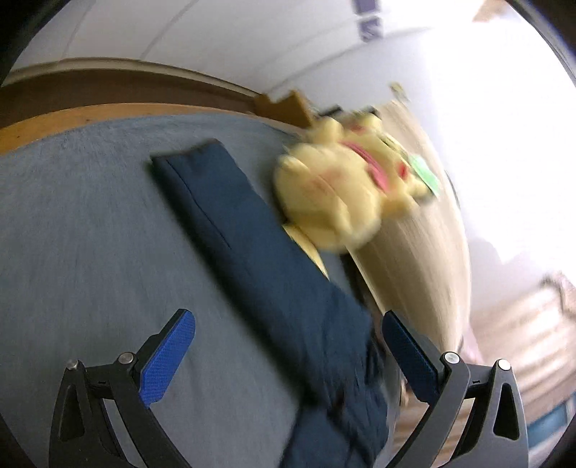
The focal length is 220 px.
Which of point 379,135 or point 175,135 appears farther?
point 379,135

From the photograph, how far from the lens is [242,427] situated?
6.50 inches

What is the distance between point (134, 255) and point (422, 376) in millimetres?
196

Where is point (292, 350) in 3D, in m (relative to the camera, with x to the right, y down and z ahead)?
(0.008, 0.118, 0.233)

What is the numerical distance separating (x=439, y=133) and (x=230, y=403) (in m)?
1.90

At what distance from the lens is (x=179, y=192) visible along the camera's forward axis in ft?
0.62

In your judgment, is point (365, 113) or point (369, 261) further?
point (369, 261)

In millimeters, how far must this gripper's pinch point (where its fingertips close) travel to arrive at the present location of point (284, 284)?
128

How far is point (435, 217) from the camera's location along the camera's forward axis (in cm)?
57.0

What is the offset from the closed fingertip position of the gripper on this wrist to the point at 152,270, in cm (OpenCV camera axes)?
(-10.9, -1.5, 2.6)

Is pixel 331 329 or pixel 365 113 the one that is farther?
pixel 365 113

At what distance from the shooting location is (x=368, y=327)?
33.5cm

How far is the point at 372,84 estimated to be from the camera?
4.090 feet

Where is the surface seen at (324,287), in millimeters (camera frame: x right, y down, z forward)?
(55, 60, 316)

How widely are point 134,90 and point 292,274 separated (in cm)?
105.0

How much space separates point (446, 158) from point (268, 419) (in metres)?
1.89

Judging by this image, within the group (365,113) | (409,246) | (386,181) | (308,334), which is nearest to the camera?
(308,334)

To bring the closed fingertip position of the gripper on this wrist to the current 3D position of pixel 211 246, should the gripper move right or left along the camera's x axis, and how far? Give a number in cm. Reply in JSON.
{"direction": "left", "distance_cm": 7.1}

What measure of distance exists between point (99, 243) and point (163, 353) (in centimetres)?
11.1

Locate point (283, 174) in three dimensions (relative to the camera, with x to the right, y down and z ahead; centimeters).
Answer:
(-0.4, -11.6, 34.7)

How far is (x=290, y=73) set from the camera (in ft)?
4.25

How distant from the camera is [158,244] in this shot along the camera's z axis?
16.9 centimetres

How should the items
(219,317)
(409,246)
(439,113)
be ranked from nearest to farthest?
1. (219,317)
2. (409,246)
3. (439,113)

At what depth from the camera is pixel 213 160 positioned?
0.23m

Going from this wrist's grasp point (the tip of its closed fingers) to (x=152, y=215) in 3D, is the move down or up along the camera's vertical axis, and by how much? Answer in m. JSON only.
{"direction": "up", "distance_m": 0.062}

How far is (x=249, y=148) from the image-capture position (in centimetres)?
36.2

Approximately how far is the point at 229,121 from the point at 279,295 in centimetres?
30.4
